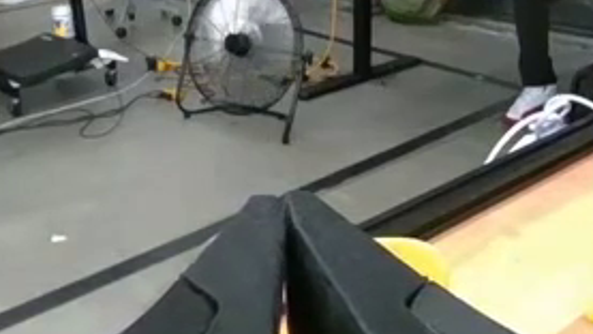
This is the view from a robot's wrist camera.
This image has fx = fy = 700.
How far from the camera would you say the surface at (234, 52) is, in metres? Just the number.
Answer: 2.73
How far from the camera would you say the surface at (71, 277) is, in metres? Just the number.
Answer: 1.84
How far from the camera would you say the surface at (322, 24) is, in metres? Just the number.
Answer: 3.73
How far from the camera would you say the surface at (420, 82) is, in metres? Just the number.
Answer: 3.21
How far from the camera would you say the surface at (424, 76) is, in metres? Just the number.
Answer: 3.26
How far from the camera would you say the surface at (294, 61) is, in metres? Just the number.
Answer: 2.65
